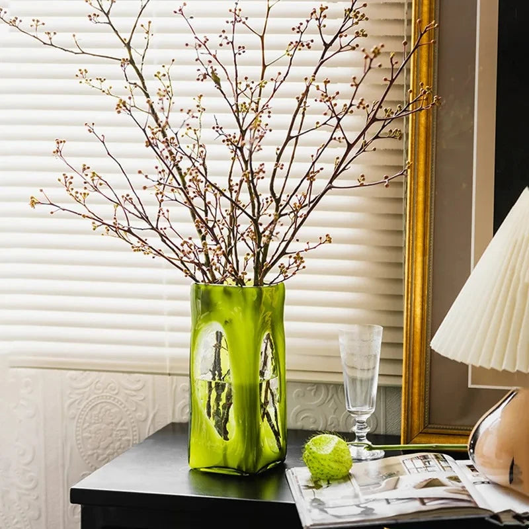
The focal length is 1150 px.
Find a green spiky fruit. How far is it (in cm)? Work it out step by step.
Position in the image: (327, 457)
Endpoints: (305, 443), (348, 471)
Span in the image = √((348 − 305)² + (471 − 443)²) = 51 px
True span ≈ 6.7 cm
Depth = focal length × true span / span in the image = 1150 × 6.7 / 51 = 151.1 cm
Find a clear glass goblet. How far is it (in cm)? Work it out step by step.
Position in the image: (360, 380)
Endpoints: (359, 323), (363, 458)
Span in the image = √((363 − 359)² + (458 − 323)²) = 135 px
True span ≈ 18.9 cm
Depth = focal length × true span / span in the image = 1150 × 18.9 / 135 = 161.0 cm
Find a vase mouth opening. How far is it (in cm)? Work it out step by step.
Position in the image: (238, 285)
Endpoints: (192, 284), (284, 286)
Span in the image = √((284 − 192)² + (286 − 284)²) = 92 px
True span ≈ 12.4 cm
Depth = focal length × true span / span in the image = 1150 × 12.4 / 92 = 155.0 cm
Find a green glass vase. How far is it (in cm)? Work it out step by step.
Position in the image: (237, 378)
Endpoints: (237, 473), (238, 287)
Span in the image = √((238 − 237)² + (473 − 287)²) = 186 px
True span ≈ 25.4 cm
Depth = focal length × true span / span in the image = 1150 × 25.4 / 186 = 157.0 cm
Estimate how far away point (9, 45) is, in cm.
186.6
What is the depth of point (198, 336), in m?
1.571
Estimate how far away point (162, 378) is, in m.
1.864
